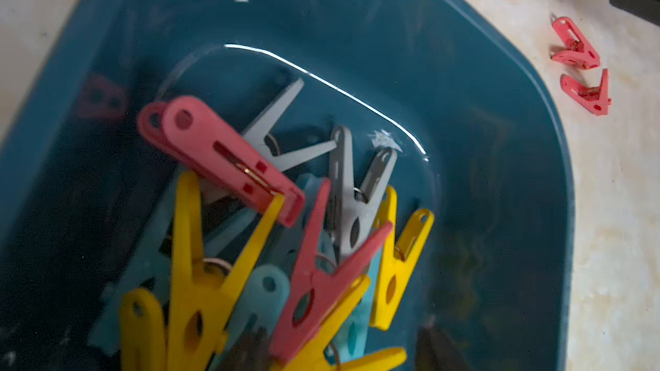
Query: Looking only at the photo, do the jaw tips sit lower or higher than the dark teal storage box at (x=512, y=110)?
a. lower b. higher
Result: a
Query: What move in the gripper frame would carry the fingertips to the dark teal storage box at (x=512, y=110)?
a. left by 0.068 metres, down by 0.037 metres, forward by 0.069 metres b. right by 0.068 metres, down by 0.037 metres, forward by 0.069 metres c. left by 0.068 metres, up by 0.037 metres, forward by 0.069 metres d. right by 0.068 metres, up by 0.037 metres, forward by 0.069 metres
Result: d
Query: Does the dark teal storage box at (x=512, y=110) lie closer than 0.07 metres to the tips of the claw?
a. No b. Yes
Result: a
